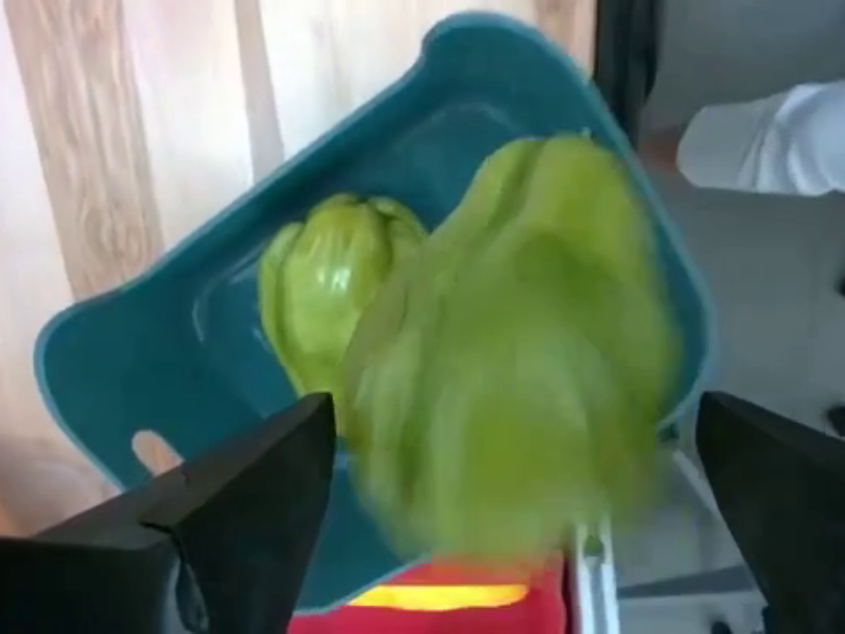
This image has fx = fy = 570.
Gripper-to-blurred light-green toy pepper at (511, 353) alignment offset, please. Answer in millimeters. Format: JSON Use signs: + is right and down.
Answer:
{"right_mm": -2, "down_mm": -15}
